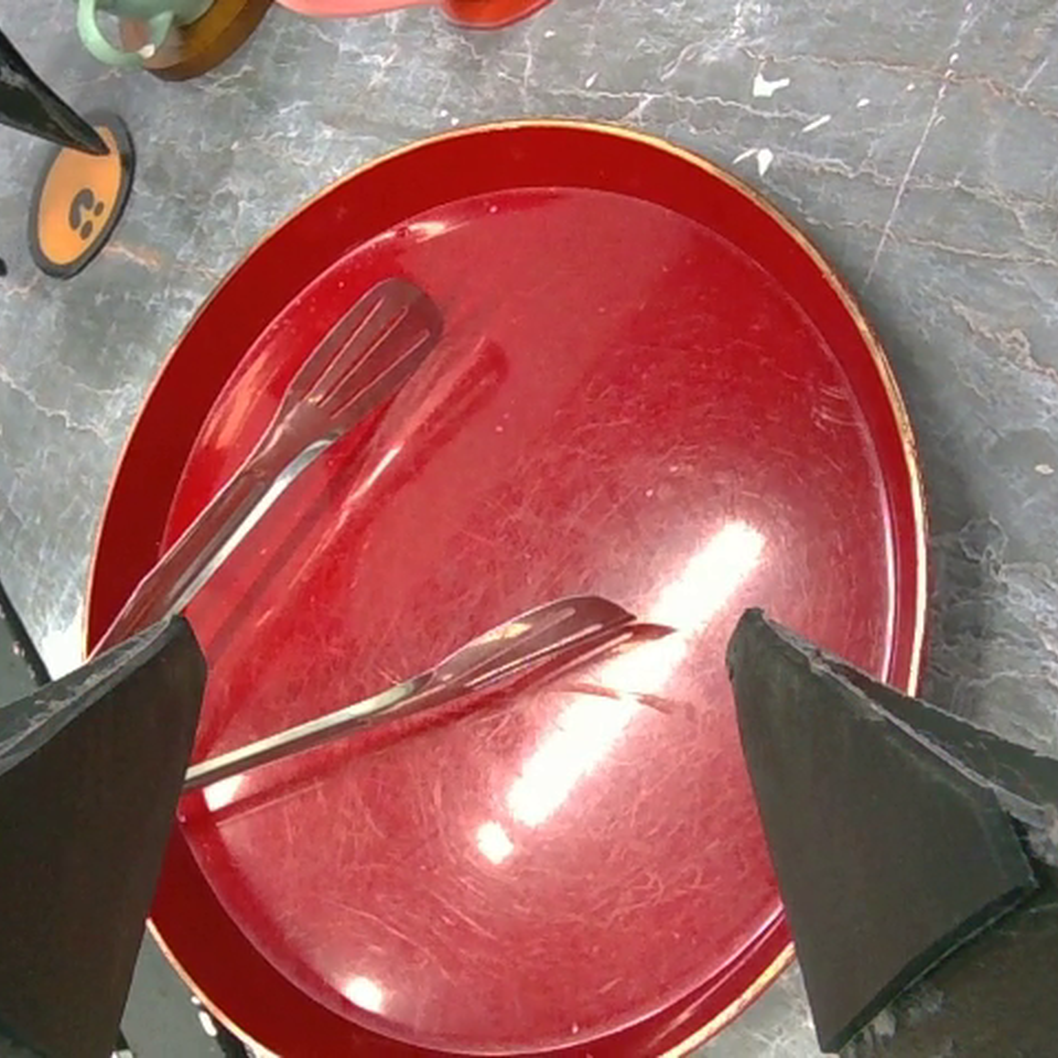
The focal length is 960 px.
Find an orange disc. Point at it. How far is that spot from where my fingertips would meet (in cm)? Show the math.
Where the fingertips would meet: pixel (463, 639), depth ≈ 15.0 cm
Orange disc: pixel (78, 203), depth ≈ 47.7 cm
Forward = object depth - fingertip depth = 47.7 - 15.0 = 32.7 cm
Right of the fingertips ≈ -19.7 cm
Down from the fingertips ≈ -18.2 cm
Straight-line distance = √(forward² + right² + down²) = √(32.7² + (-19.7)² + (-18.2)²) = 42.3 cm
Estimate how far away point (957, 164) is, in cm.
25.5
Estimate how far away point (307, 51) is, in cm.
40.9
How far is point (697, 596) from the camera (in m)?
0.267
